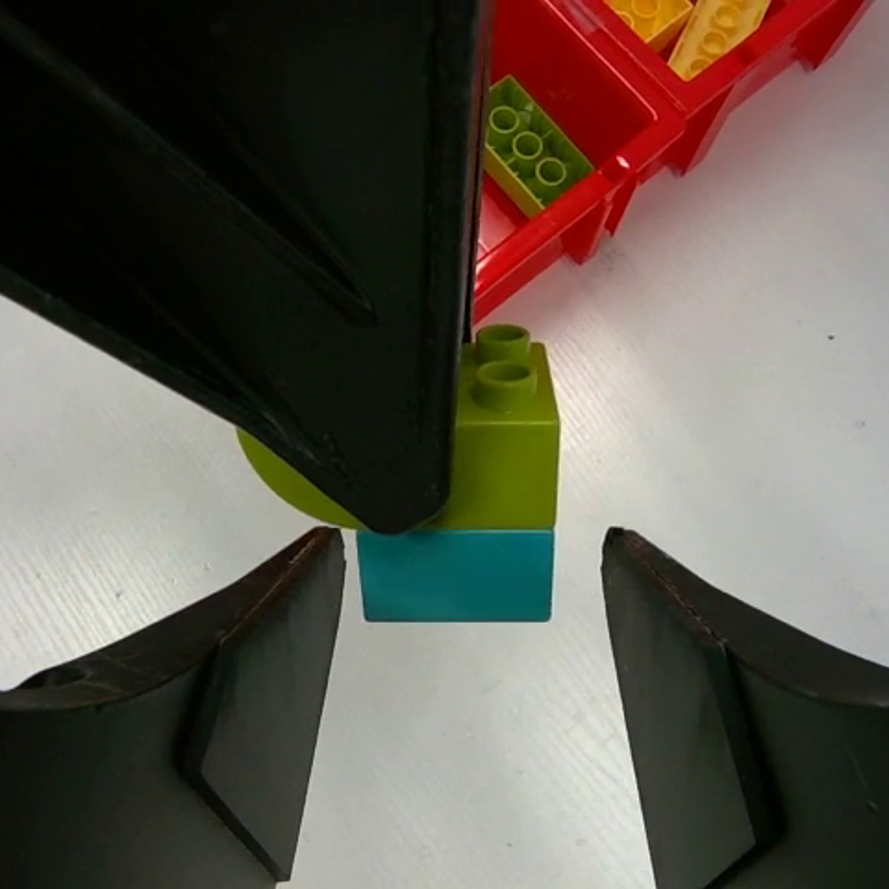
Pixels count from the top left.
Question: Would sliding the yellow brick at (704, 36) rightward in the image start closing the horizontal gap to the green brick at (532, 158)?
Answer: No

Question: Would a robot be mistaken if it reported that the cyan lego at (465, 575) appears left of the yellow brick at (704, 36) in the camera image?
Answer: No

